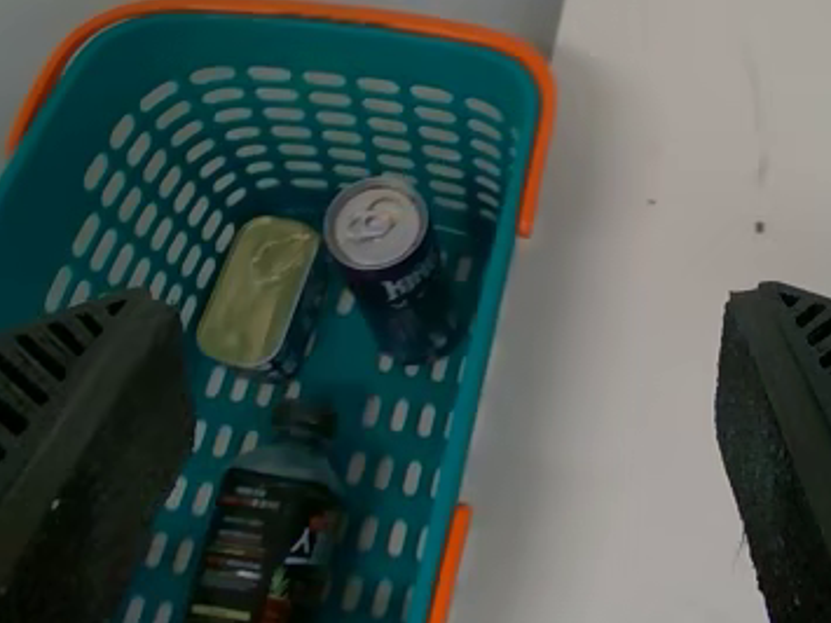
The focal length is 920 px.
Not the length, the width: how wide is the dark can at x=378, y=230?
Around 2.0 inches, I'd say.
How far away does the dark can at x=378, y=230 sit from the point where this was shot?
Estimated at 18.9 inches.
